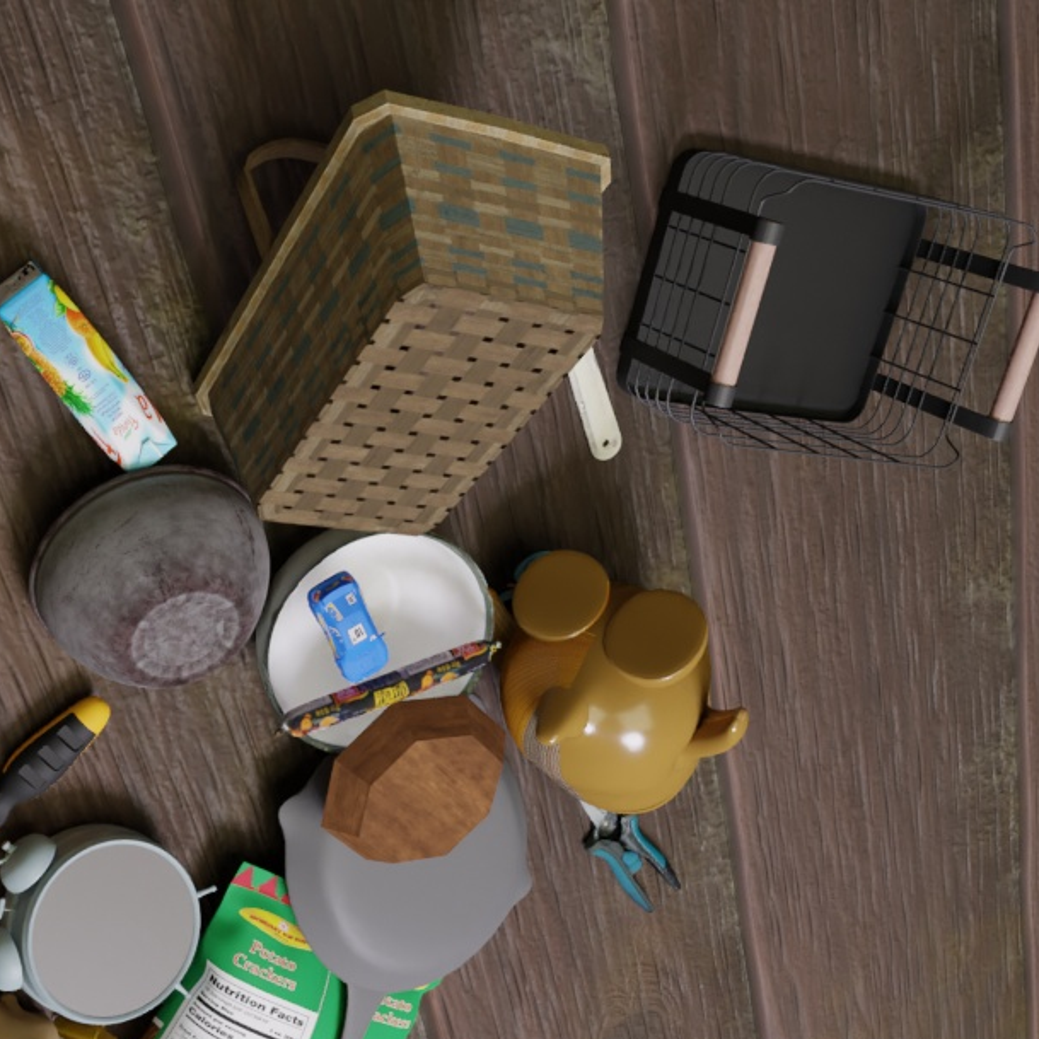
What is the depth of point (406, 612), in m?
0.95
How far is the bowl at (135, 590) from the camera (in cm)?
90.5
